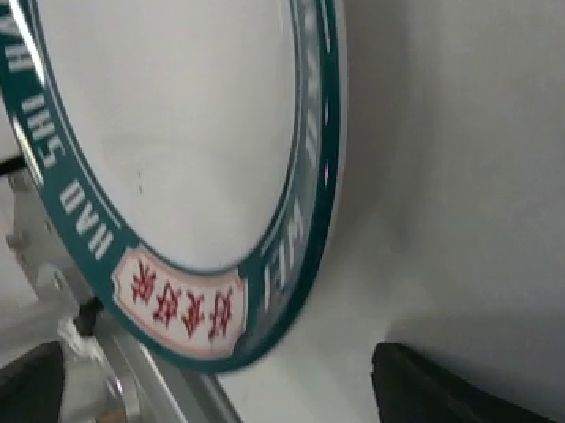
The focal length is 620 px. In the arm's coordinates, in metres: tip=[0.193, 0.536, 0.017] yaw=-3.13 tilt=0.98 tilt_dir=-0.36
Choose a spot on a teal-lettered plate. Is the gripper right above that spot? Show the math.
Teal-lettered plate: pixel (163, 10)
Going straight down, the gripper lands at: (254, 339)
Gap right in the image: about -0.059 m
Gap up in the image: about 0.069 m
Image right, in the arm's axes = (cos(yaw), sin(yaw)) = (cos(-3.13), sin(-3.13)) = (-1.000, -0.012)
Image up, in the arm's axes = (-sin(yaw), cos(yaw)) = (0.012, -1.000)
Move = gap right * image right + gap up * image up = -0.059 * (-1.000, -0.012) + 0.069 * (0.012, -1.000) = (0.060, -0.068) m
Goal = tip + move = (0.193, 0.536) + (0.060, -0.068) = (0.253, 0.468) m
Distance to move = sqrt(0.060^2 + (-0.068)^2) = 0.091 m
Lined up (within 0.02 m)? 0.091 >= 0.02, so no
